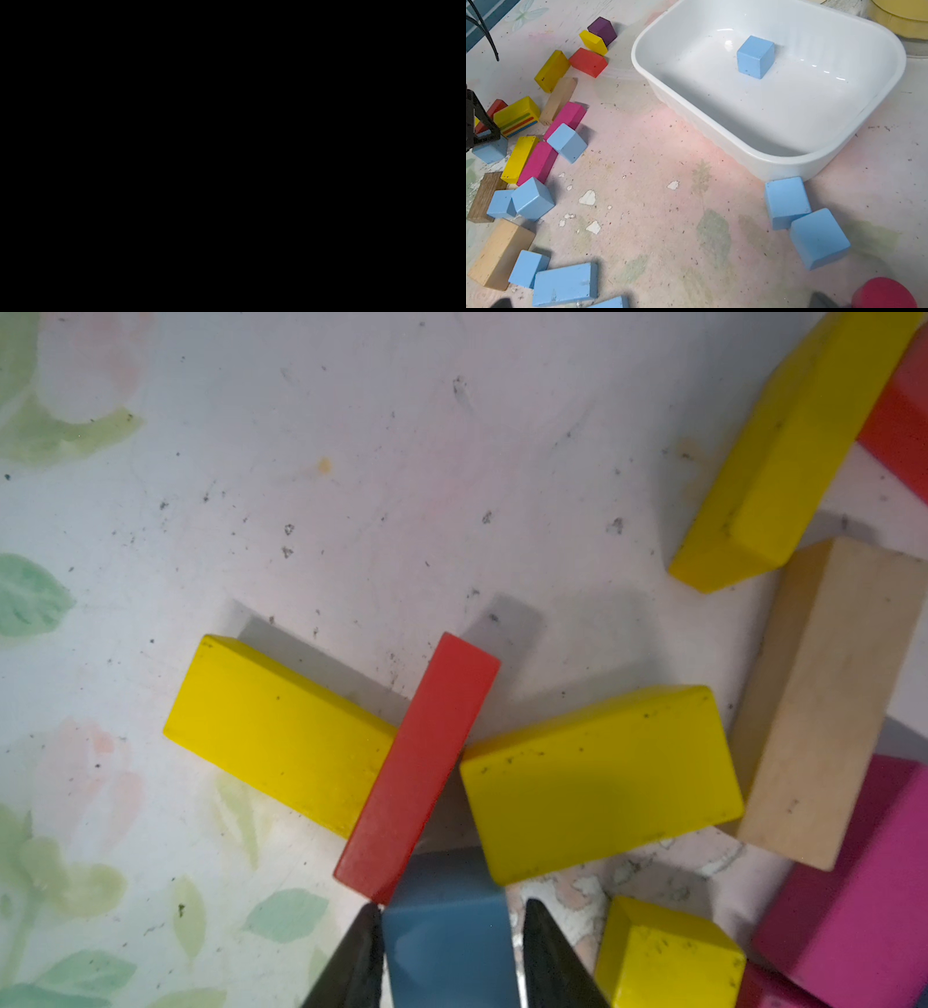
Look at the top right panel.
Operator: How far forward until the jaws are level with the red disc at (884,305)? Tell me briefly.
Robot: Approx. 6.3 centimetres.
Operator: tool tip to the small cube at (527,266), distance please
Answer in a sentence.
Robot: I'd put it at 25.3 centimetres.
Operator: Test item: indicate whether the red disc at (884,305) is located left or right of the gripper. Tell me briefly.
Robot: Right, judging by the image.
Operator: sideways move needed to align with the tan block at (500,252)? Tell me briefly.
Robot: Roughly 16.0 centimetres left.
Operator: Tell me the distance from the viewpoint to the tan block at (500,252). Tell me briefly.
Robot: Estimated at 30.3 centimetres.
